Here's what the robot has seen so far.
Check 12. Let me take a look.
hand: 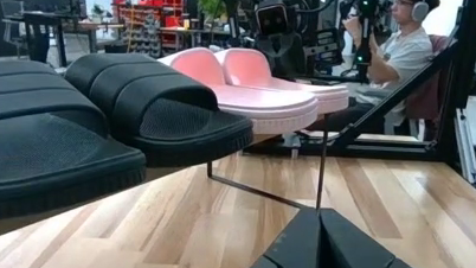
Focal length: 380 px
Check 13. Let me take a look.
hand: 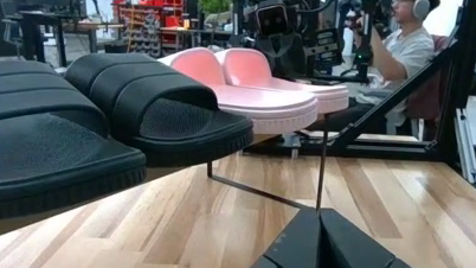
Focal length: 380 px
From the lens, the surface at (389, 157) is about 30.1 in away.
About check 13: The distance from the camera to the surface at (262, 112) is 13.6 in.
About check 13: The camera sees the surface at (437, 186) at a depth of 24.7 in.
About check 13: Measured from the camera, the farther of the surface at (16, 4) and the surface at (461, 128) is the surface at (16, 4).
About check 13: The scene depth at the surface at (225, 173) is 26.6 in.
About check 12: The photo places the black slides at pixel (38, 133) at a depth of 8.5 in.
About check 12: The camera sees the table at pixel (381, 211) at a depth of 21.1 in.
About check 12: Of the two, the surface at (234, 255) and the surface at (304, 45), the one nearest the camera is the surface at (234, 255).
